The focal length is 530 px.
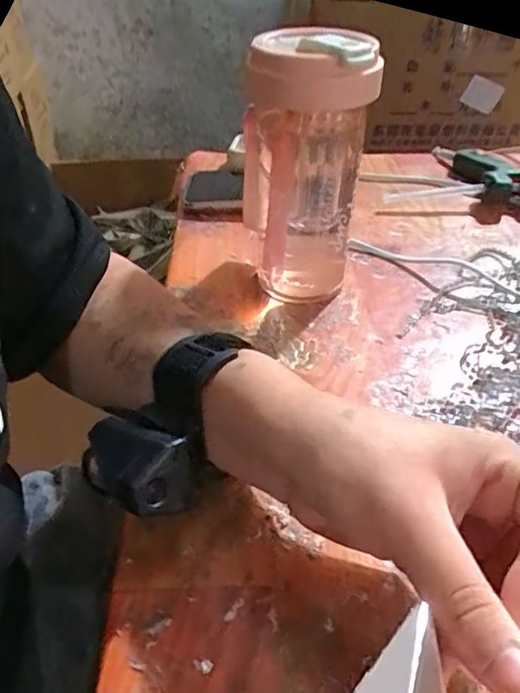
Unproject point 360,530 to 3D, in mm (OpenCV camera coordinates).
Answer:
(36, 65, 189)

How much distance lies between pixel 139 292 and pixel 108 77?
2.009 m

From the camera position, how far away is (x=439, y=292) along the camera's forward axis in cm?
43.9

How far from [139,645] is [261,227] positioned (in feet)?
1.083

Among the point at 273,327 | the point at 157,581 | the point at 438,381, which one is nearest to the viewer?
the point at 157,581

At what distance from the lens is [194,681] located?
217 millimetres

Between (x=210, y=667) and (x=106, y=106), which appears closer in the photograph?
(x=210, y=667)

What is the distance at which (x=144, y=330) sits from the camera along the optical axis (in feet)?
0.969

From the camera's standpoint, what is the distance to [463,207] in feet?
1.910

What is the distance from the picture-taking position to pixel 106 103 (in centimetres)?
206.0

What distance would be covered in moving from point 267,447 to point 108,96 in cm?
216.7

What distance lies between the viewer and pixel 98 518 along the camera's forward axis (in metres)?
0.389

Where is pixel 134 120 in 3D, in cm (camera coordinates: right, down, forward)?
(-49.9, -90.1, 213.2)

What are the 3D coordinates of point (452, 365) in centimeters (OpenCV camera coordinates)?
(13.2, 1.3, 36.8)

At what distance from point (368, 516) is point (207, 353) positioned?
0.116 metres

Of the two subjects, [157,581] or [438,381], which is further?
[438,381]

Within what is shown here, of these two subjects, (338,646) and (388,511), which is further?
(338,646)

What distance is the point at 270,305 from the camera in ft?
1.384

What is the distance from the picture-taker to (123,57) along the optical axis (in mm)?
2020

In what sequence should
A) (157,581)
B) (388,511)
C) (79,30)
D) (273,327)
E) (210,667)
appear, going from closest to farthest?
(388,511) < (210,667) < (157,581) < (273,327) < (79,30)

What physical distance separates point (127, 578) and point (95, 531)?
5.87 inches

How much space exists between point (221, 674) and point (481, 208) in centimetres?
52.7

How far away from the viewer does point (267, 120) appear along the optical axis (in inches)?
14.52
